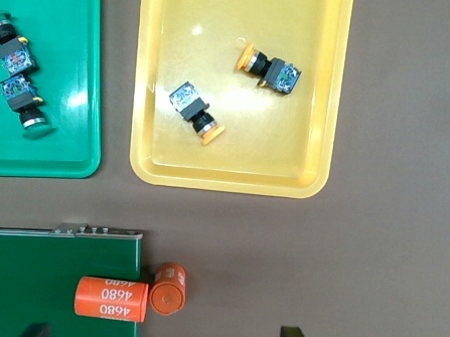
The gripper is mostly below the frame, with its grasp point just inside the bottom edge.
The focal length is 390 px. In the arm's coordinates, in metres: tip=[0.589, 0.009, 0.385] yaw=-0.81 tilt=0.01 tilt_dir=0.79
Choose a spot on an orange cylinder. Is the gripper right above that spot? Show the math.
Orange cylinder: at (102, 298)
Spot straight below the gripper: (184, 208)
Offset right in the picture ≈ -0.097 m
Offset up in the picture ≈ -0.092 m
Picture right, in the arm's axes = (cos(yaw), sin(yaw)) = (cos(-0.81), sin(-0.81)) = (0.689, -0.724)
Picture up, in the arm's axes = (-sin(yaw), cos(yaw)) = (0.724, 0.689)
Move = offset right × picture right + offset up × picture up = -0.097 × (0.689, -0.724) + (-0.092) × (0.724, 0.689) = (-0.133, 0.007) m
Target = tip + move = (0.589, 0.009) + (-0.133, 0.007) = (0.456, 0.016) m
Length of the move = √((-0.133)² + 0.007²) = 0.133 m
Lined up (within 0.02 m)? 0.133 ≥ 0.02, so no
